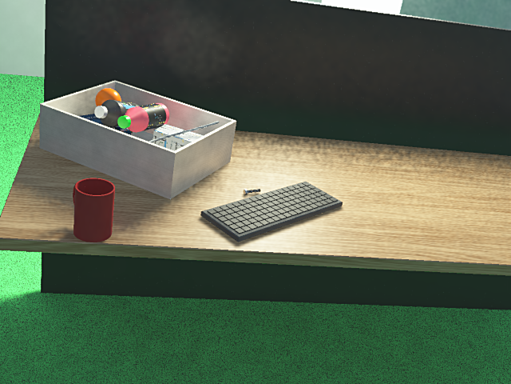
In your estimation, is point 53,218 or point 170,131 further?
point 170,131

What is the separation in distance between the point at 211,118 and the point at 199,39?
0.395 m

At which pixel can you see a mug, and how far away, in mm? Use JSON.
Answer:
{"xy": [93, 210], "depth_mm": 1282}

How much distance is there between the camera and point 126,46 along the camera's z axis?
2002 mm

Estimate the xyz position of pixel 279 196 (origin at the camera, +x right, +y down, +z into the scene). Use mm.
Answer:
(58, 11, 1600)

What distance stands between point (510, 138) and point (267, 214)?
127.8 centimetres

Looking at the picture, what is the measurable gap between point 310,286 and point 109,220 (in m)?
1.364

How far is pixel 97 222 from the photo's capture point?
4.256 feet

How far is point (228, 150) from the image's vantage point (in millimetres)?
1745

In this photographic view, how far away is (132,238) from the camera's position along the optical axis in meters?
1.351

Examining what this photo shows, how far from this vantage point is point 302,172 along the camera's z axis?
1794mm

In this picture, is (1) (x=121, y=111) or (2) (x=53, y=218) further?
(1) (x=121, y=111)

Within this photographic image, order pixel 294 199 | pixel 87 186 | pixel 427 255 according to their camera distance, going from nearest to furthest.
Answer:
pixel 87 186, pixel 427 255, pixel 294 199

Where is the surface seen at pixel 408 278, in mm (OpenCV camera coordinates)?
(614, 344, 2602)

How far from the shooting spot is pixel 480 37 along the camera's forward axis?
7.117 feet

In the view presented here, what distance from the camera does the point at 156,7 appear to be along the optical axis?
6.437 ft

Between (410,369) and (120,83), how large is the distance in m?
1.411

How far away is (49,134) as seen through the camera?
1633 millimetres
